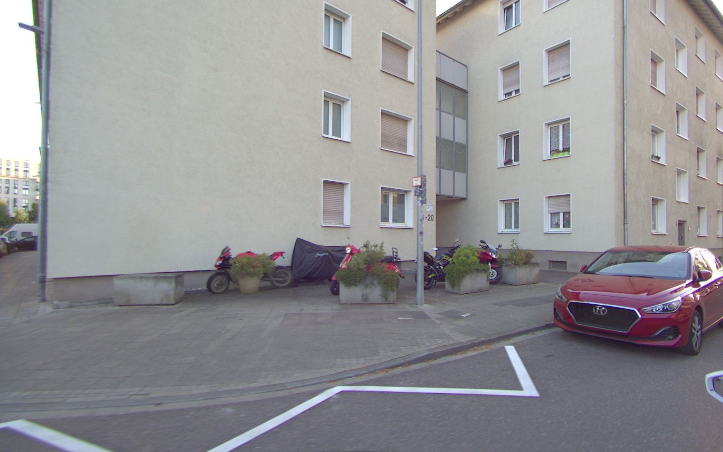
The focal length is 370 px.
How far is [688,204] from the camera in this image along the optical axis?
64.0 feet

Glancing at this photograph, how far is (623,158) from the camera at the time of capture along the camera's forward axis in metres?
14.7

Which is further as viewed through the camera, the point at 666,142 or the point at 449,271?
the point at 666,142

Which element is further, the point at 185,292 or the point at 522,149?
the point at 522,149

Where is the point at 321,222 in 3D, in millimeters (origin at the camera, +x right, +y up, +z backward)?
(-1347, 209, -11734)

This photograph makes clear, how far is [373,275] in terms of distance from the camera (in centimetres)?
801

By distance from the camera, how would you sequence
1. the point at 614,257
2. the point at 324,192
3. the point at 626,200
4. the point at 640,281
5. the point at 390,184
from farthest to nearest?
the point at 626,200
the point at 390,184
the point at 324,192
the point at 614,257
the point at 640,281

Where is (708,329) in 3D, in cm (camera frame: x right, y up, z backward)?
(597, -168, -643)

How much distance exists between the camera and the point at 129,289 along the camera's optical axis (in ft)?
24.9

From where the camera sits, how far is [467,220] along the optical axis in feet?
63.9

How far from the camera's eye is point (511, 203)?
17.8 metres

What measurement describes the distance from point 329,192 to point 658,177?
603 inches

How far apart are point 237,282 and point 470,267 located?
5635 millimetres

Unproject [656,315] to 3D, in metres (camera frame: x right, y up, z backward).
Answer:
(3.92, -1.12, -4.98)

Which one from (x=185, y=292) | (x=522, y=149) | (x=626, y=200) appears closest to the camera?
(x=185, y=292)

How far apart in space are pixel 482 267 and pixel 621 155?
29.7ft

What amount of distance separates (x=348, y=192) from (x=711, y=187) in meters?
23.4

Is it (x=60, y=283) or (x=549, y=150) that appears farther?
(x=549, y=150)

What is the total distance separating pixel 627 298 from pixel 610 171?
36.4 feet

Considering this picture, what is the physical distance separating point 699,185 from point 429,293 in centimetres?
2113

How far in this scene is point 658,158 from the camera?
17.3m

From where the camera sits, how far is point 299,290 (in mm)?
9161

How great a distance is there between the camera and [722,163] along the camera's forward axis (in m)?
23.7
